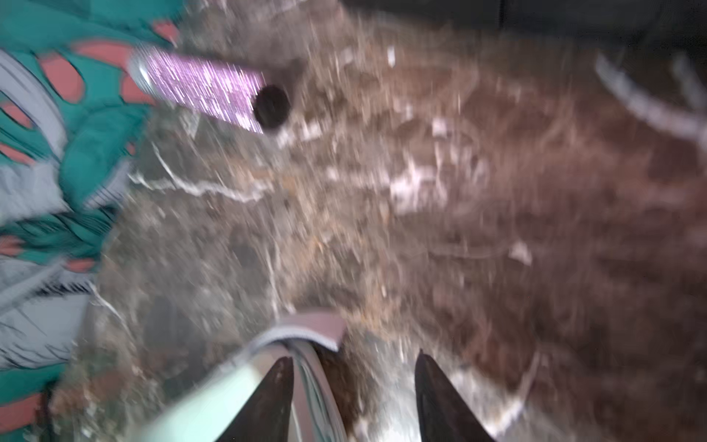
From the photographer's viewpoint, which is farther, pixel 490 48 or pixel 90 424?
pixel 90 424

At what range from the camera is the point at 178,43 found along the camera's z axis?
0.336m

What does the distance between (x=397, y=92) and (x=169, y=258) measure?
271 mm

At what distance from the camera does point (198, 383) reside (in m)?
0.213

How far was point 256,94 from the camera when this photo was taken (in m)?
0.179

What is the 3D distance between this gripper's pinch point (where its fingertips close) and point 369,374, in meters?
0.055

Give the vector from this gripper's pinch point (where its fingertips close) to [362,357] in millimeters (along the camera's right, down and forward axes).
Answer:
(2, 20, 51)

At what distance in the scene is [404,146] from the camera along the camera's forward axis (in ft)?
0.500

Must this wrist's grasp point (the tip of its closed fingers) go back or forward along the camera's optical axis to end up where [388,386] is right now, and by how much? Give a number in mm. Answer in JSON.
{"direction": "forward", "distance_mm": 42}

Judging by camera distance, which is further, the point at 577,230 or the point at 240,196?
the point at 240,196

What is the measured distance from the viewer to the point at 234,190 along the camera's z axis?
22.8cm

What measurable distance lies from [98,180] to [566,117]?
21.17 inches

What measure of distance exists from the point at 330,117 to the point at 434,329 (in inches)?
5.88

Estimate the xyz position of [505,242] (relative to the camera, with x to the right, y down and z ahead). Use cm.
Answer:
(7.5, 0.7, 11.9)

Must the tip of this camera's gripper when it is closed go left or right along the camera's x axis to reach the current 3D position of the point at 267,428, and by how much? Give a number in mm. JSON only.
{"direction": "left", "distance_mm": 27}

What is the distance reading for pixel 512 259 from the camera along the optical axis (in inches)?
4.61

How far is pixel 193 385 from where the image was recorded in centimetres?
21.5

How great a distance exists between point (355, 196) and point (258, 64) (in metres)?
0.174

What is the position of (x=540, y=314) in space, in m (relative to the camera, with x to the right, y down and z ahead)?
(0.084, 0.036, 0.109)

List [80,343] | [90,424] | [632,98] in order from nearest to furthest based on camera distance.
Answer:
[632,98]
[90,424]
[80,343]

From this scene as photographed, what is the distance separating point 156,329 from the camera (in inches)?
10.14

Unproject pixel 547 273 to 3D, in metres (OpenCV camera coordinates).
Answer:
(0.088, 0.019, 0.110)

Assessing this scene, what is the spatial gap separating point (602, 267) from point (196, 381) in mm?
284

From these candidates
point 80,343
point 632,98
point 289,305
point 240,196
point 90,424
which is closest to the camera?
point 632,98

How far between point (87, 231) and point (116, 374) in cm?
21.9

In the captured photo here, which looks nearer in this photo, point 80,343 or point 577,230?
point 577,230

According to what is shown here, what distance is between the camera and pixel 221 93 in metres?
0.200
